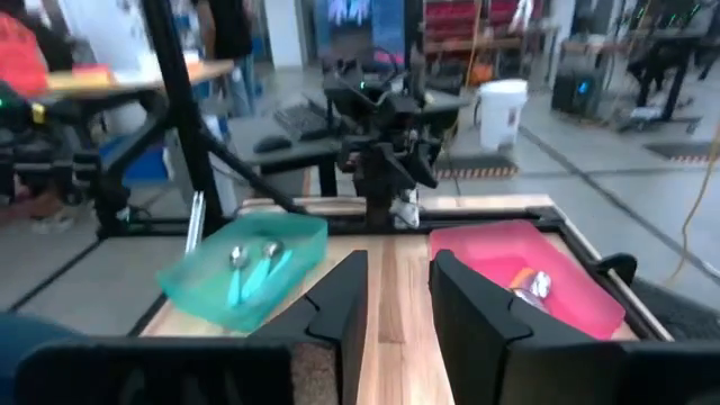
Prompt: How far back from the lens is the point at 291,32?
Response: Approximately 4827 mm.

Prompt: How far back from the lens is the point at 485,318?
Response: Approximately 66 mm.

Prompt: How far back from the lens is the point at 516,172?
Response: Approximately 2958 mm.

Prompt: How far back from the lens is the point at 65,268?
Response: Approximately 2025 mm.

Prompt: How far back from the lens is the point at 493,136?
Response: Approximately 3442 mm.

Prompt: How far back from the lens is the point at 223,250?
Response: Approximately 707 mm.

